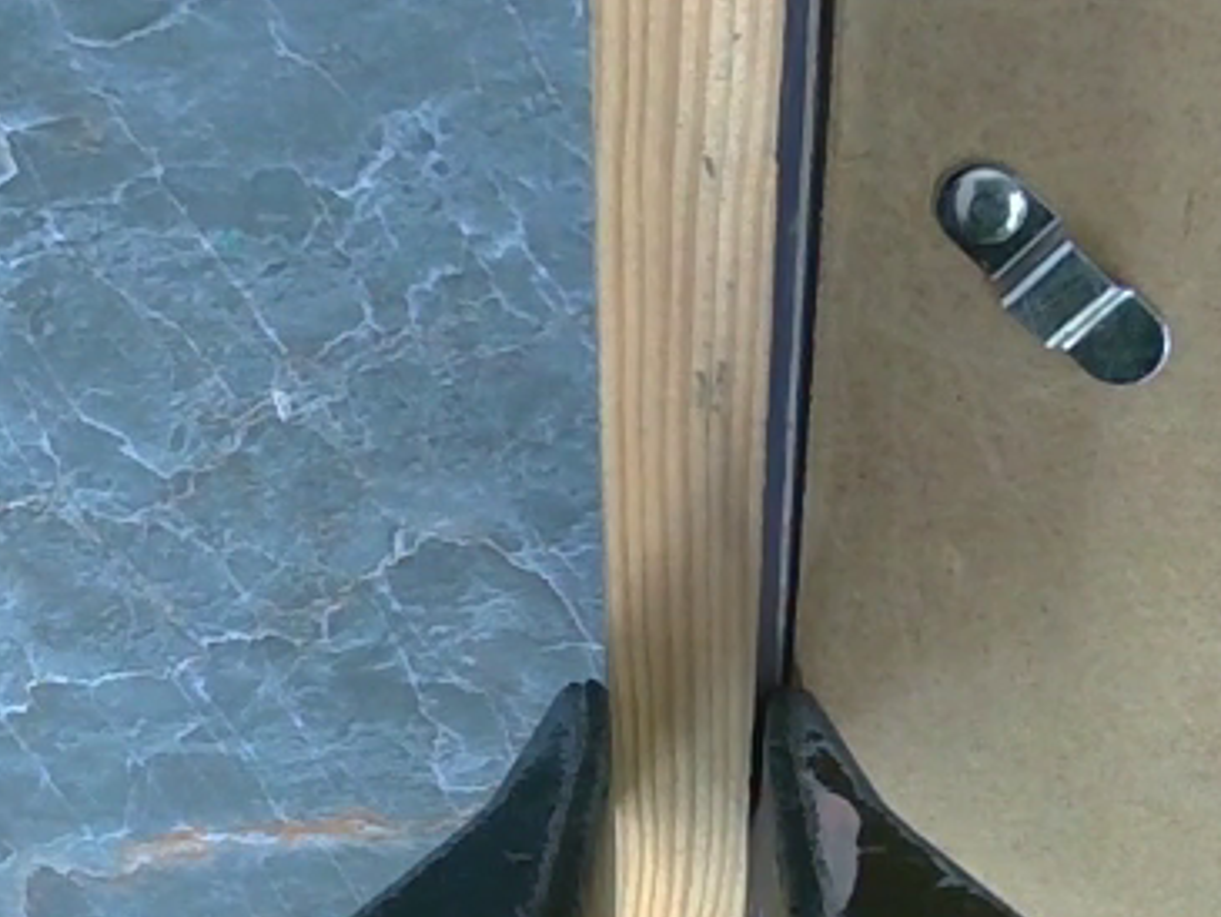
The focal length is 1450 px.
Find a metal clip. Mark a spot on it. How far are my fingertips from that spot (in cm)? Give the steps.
Where the fingertips would meet: pixel (693, 724), depth: about 14.9 cm
Metal clip: pixel (1068, 302), depth: about 13.0 cm
Forward = object depth - fingertip depth = 13.0 - 14.9 = -1.9 cm
Right of the fingertips: about 3.4 cm
Down from the fingertips: about -4.0 cm
Total distance = sqrt(forward^2 + right^2 + down^2) = sqrt((-1.9)^2 + 3.4^2 + (-4.0)^2) = 5.6 cm
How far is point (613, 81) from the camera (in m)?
0.123
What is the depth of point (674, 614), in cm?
14.6
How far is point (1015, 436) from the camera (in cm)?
13.8
